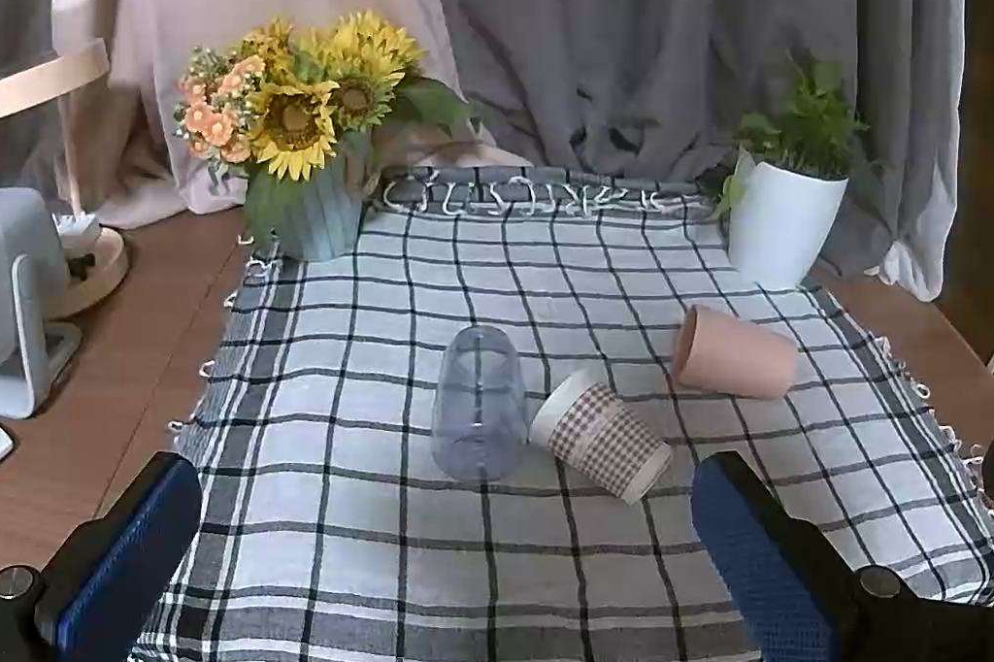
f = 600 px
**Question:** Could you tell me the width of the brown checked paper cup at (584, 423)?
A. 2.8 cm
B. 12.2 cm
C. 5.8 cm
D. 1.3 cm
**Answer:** C

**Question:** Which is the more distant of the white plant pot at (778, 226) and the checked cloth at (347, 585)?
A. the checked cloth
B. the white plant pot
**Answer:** B

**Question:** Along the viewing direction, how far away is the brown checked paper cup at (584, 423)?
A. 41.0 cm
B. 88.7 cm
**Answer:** A

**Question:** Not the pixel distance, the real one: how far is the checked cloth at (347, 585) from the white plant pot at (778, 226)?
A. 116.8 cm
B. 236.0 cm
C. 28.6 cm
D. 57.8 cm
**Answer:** D

